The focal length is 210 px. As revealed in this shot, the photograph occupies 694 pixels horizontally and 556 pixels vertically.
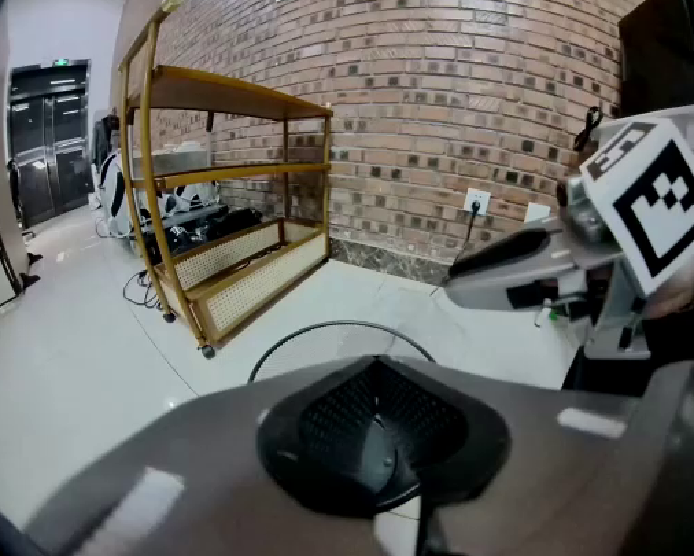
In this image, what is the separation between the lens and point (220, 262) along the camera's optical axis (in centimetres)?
77.0

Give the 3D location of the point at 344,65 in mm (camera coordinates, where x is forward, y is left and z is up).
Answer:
(585, 33, 845)

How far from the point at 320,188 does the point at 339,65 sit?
547mm

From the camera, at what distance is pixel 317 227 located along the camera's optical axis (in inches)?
36.96

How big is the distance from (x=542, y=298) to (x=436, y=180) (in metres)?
0.715

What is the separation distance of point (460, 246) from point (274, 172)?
2.356 ft

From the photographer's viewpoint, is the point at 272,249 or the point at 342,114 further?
the point at 272,249

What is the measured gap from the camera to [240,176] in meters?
0.447

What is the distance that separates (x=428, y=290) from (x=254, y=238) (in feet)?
2.624

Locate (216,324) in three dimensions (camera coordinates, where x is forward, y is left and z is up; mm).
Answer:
(508, 346, -127)

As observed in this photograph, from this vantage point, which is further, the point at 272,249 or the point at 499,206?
the point at 272,249

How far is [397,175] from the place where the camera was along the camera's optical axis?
72.8cm

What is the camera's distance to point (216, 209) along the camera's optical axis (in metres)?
1.196

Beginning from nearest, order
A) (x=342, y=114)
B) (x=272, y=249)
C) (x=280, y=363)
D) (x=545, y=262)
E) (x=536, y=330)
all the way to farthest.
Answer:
1. (x=545, y=262)
2. (x=280, y=363)
3. (x=536, y=330)
4. (x=342, y=114)
5. (x=272, y=249)

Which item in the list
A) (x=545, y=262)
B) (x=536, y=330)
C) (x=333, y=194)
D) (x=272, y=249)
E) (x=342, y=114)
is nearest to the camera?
(x=545, y=262)

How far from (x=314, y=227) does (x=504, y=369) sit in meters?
0.914

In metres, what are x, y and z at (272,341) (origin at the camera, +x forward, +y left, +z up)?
(0.591, 0.219, -0.186)

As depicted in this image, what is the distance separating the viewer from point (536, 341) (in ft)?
1.825

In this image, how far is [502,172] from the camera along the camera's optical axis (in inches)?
21.59

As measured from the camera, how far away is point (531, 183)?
51.5cm

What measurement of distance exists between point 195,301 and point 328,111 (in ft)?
2.501

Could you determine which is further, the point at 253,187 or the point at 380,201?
the point at 253,187

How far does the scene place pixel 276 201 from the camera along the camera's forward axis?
1.053m
